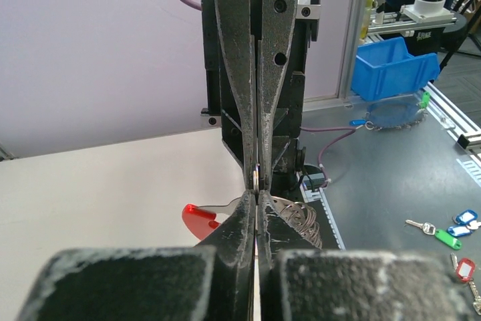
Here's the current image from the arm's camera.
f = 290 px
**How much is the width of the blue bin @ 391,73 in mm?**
It's about 229 mm across.

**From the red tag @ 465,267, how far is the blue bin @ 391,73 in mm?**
Estimated: 519 mm.

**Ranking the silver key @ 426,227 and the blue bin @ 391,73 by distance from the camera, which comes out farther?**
It would be the blue bin.

